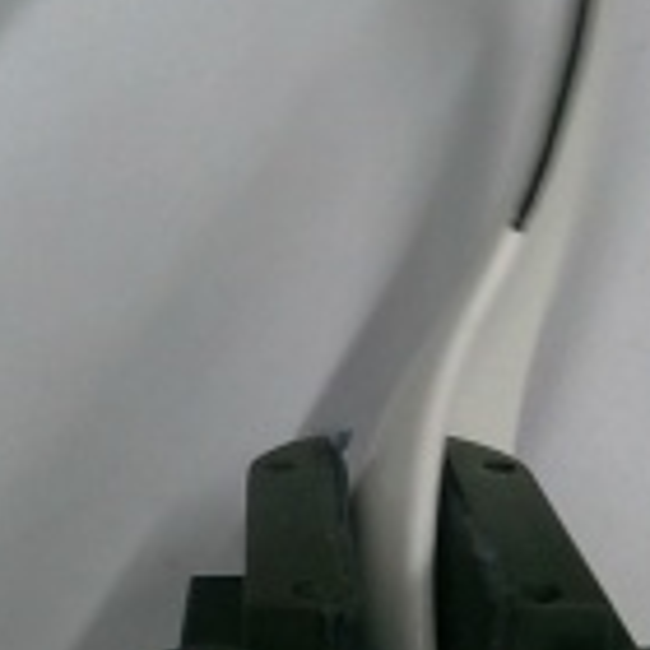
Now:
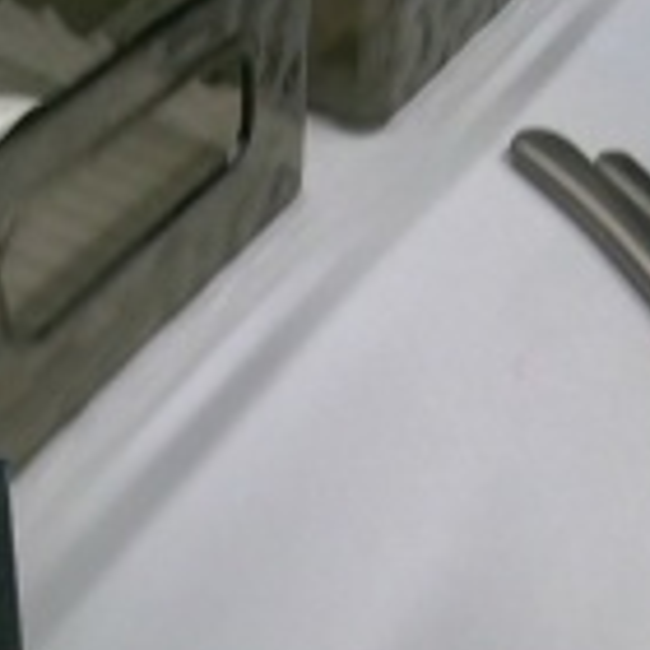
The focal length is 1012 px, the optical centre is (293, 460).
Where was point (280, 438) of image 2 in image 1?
[58, 62]
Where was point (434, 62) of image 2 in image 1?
out of view
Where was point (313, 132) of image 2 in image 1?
out of view
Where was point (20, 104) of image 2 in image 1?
out of view
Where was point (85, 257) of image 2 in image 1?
out of view
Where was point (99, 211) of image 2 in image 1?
out of view
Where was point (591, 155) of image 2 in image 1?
out of view
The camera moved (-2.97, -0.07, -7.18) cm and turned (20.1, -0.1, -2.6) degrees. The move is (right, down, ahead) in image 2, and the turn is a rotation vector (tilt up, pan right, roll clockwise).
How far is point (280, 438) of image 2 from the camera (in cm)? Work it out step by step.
Same point in image 1: (58, 62)
Lens distortion: small
Corrected for the turn = (58, 62) rotated by (-20.1, 0.1, 2.6) degrees = (86, 427)
Shift in x = 86 − 280 = -194 px
Pixels from centre = 86 − 293 = -207 px
Depth = (focal length × move right − pixels from centre × move ahead) ÷ shift = (1012 × (-2.97) − (-207) × (-7.18)) ÷ (-194) = (-3005.64 − 1486.26) ÷ (-194) = -4491.9 ÷ (-194) = 23.2 cm
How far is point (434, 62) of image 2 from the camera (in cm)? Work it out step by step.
Same point in image 1: out of view, so can't triangulate
Depth ≈ 31.7 cm
